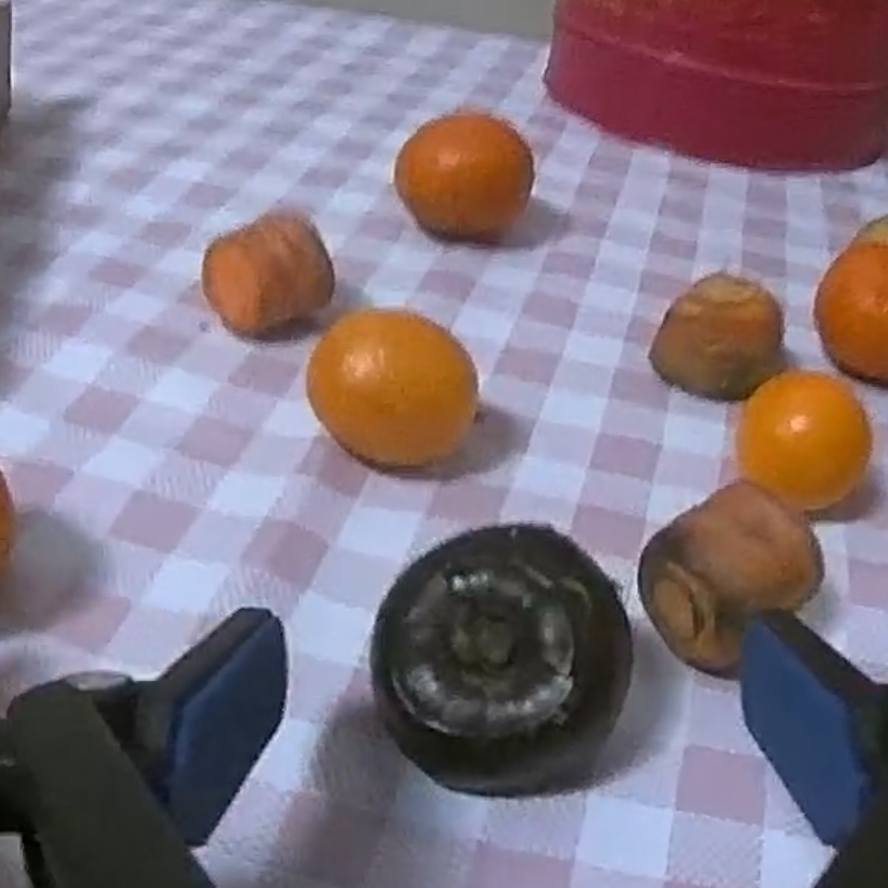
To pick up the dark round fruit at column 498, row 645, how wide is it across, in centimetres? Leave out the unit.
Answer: 4.0
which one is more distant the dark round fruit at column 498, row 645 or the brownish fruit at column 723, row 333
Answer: brownish fruit
